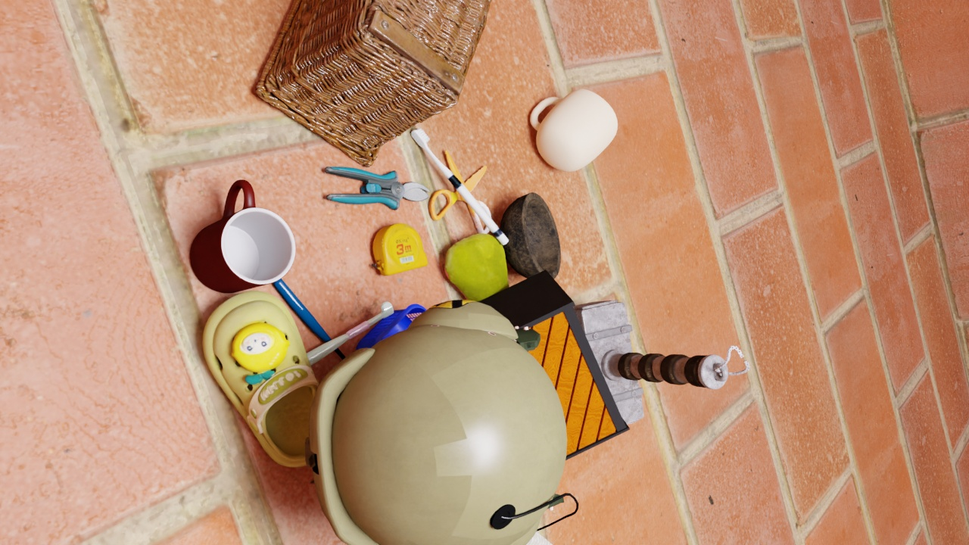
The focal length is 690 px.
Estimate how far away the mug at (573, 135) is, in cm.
102.2
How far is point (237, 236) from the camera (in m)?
0.64
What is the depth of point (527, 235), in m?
0.92
